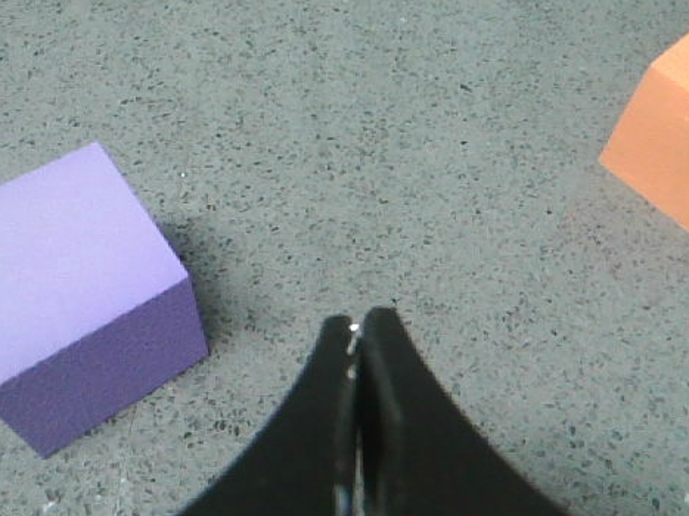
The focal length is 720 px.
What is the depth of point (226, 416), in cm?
24.8
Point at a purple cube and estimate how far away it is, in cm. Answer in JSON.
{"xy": [61, 291], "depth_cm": 20.7}
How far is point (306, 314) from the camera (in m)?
0.272
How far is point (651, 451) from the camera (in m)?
0.253
